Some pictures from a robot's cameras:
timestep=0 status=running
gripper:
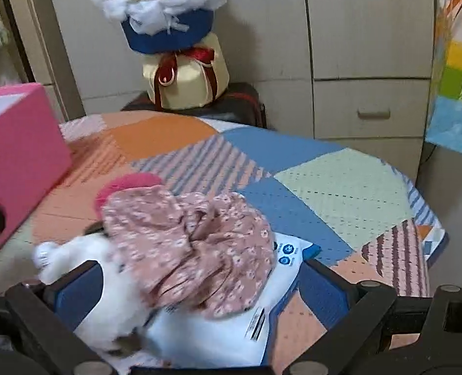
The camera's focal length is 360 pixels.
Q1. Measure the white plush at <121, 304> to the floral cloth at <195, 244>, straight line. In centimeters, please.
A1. about 5.4 centimetres

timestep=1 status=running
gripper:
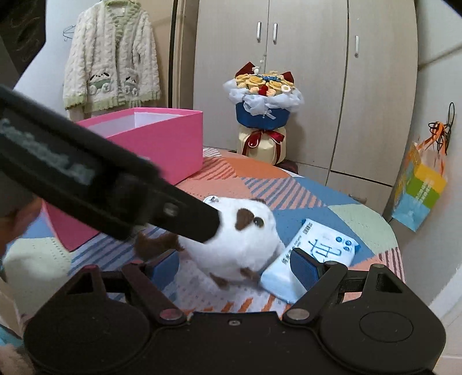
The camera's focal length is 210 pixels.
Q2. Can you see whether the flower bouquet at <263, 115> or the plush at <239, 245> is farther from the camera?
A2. the flower bouquet

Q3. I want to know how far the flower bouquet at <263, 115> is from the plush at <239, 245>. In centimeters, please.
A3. about 61.1 centimetres

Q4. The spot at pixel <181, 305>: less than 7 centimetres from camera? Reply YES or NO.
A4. NO

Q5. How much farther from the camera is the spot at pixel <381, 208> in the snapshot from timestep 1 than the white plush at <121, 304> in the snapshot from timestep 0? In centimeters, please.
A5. 70.8 centimetres

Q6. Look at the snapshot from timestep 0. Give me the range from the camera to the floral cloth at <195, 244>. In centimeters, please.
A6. about 20.0 centimetres

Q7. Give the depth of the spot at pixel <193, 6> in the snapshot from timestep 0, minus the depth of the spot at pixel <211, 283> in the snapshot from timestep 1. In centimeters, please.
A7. 44.3 centimetres

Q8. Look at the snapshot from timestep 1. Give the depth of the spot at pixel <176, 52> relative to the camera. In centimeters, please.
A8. about 96.7 centimetres

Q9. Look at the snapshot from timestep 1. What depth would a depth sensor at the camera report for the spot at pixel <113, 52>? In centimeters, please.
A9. about 74.4 centimetres

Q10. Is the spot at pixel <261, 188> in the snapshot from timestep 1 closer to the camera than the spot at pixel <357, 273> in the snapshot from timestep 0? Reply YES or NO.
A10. NO

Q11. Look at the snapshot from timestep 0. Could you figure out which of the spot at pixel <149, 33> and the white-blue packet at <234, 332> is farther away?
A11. the spot at pixel <149, 33>

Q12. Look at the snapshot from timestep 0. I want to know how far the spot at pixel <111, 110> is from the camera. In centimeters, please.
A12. about 106.8 centimetres

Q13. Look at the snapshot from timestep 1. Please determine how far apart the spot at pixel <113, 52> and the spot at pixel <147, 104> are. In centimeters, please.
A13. about 39.3 centimetres

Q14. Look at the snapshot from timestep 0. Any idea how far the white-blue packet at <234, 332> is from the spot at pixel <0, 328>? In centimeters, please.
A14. about 14.6 centimetres

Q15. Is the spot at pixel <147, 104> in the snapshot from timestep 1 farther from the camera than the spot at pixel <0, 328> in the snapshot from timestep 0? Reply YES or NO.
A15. YES

